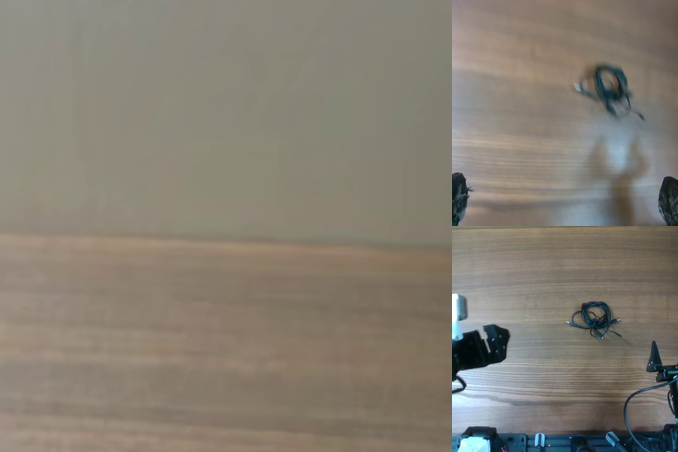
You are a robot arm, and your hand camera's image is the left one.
Which is nearer to the camera, would you say: the spot at pixel (118,380) or the spot at pixel (89,154)? Answer: It looks like the spot at pixel (118,380) is nearer.
Which is nearer to the camera, would you say: the spot at pixel (235,378) or the spot at pixel (107,227)? Answer: It looks like the spot at pixel (235,378) is nearer.
Which is nearer to the camera, would you say: the plain beige wall at (354,14) or the spot at pixel (123,375)? Answer: It looks like the spot at pixel (123,375) is nearer.
How far does the spot at pixel (307,235) lie from the point of view of this shot? Answer: It's 636 millimeters away.
